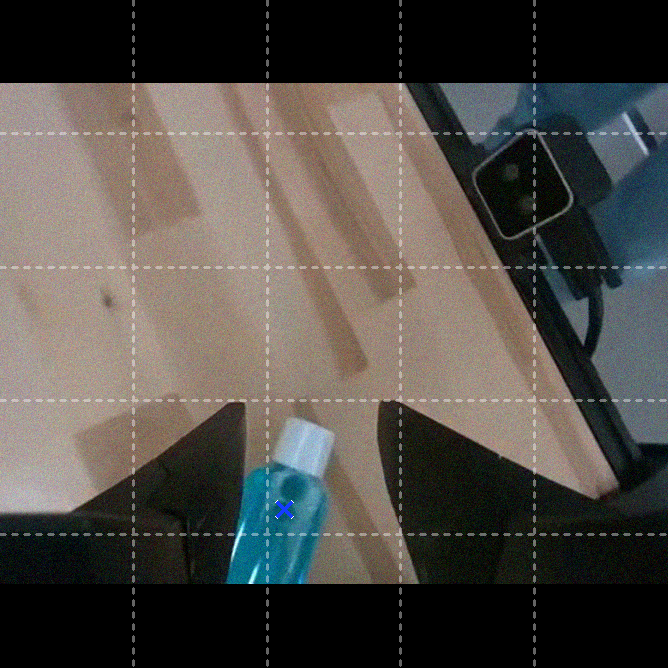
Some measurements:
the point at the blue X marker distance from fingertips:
3 inches
